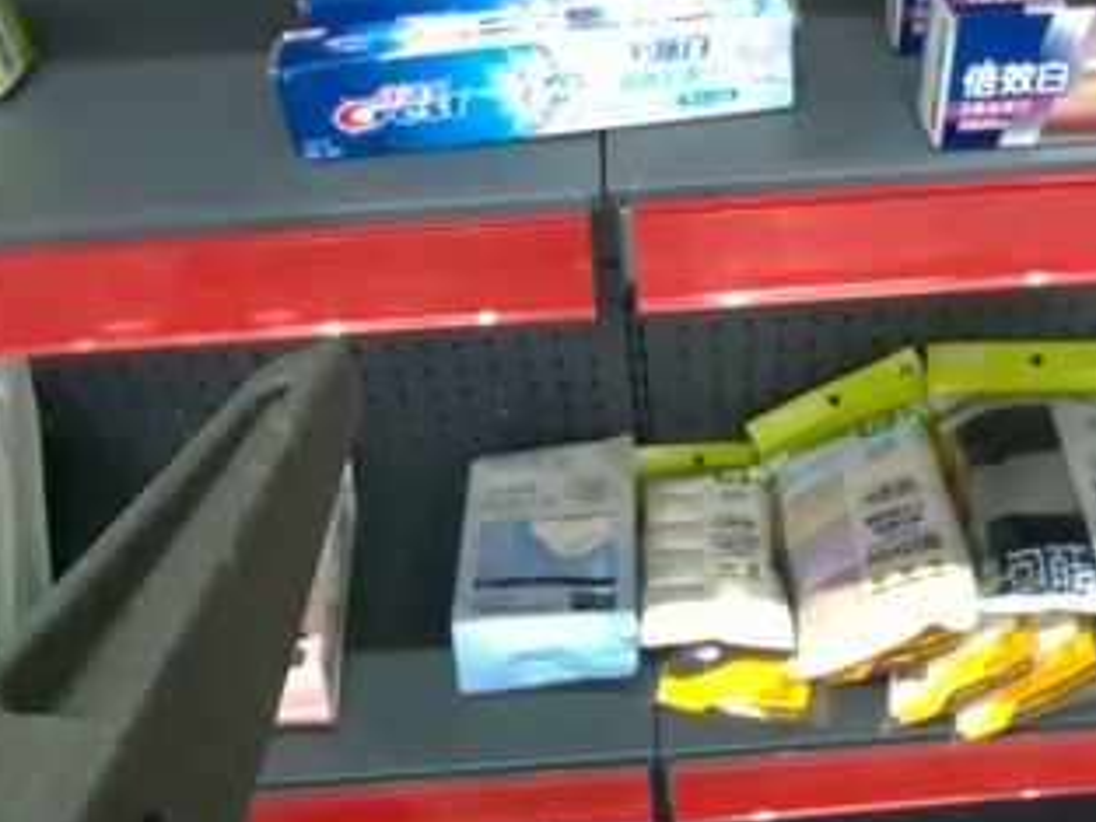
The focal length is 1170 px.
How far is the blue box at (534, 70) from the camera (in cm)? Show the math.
Physical span ≈ 19.5 cm
Opposite edges: (281, 99), (792, 41)
Span in pixels = √((792 - 281)² + (99 - 41)²) = 514 px
Depth = focal length × physical span / span in pixels = 1170 × 19.5 / 514 = 44.4 cm
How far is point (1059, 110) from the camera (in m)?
0.434
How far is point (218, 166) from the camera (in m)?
0.447
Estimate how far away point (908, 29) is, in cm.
49.8
